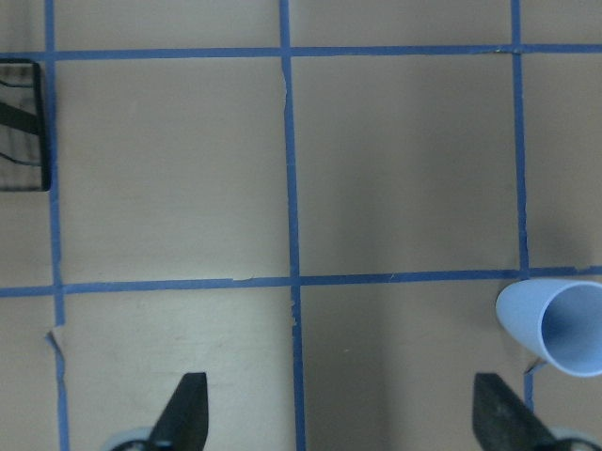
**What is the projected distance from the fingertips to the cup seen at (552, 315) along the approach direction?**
285 millimeters

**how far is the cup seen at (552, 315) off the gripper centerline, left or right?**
242 millimeters to the right

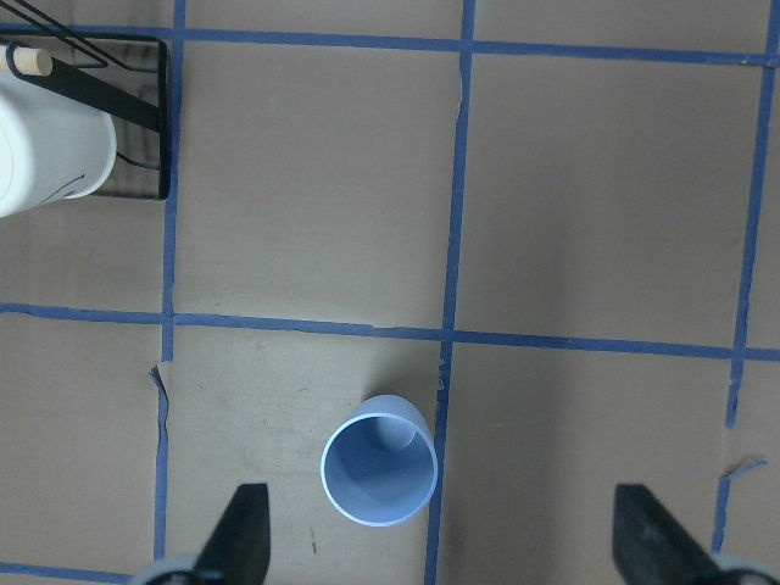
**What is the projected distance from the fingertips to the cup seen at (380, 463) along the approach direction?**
297 millimeters

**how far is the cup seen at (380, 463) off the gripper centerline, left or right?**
25 millimeters to the left

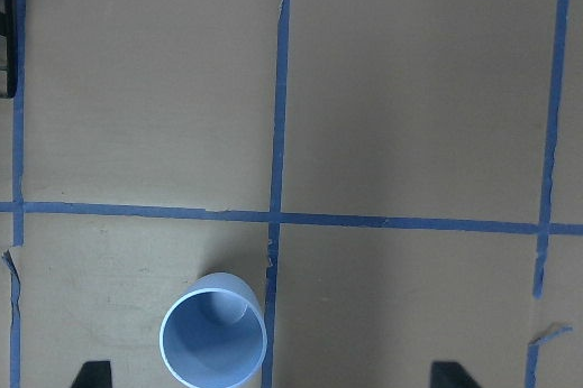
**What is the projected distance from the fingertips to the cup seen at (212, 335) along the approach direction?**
300 millimeters

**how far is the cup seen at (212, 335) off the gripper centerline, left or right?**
27 millimeters to the left

